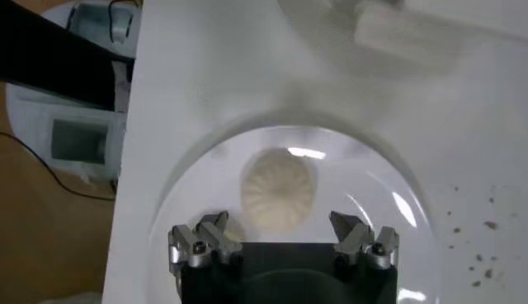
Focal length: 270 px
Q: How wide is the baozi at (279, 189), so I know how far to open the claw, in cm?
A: 8.7 cm or so.
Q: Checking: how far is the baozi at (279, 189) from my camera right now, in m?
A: Its depth is about 0.313 m.
